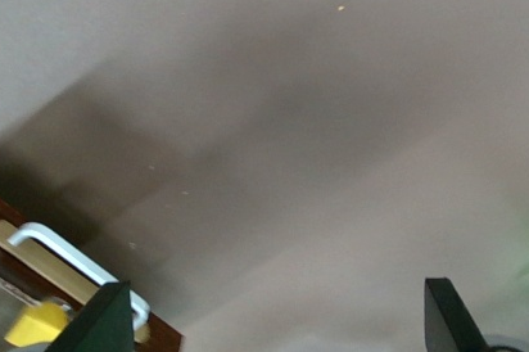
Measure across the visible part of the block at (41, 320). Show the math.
Real size ≈ 5.4 cm
Edge pixels: (25, 346), (53, 303)
Size in the image = √((53 - 25)² + (346 - 303)²) = 51 px
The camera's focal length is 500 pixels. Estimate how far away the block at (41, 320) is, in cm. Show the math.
Distance = focal length · real size / size in the image = 500 · 5.4 / 51 = 52.9 cm
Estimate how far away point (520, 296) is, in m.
0.756
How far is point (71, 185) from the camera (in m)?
0.649
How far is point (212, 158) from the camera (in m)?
0.635
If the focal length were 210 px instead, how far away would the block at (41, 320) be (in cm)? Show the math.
Distance = focal length · real size / size in the image = 210 · 5.4 / 51 = 22.2 cm
